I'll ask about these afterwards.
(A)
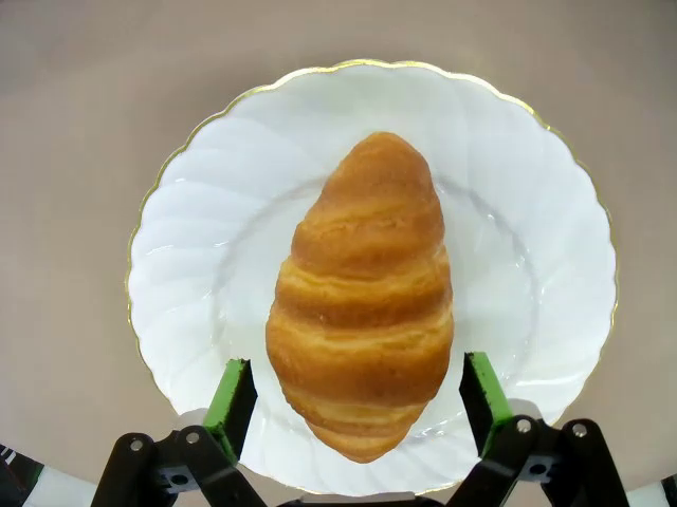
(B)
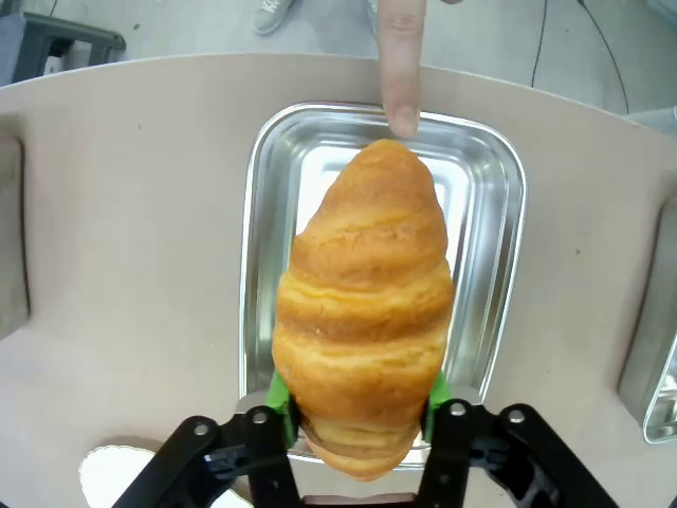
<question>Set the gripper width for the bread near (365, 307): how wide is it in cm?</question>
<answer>approx. 5.4 centimeters</answer>
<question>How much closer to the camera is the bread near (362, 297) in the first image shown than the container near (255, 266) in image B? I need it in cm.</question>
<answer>6.7 centimeters</answer>
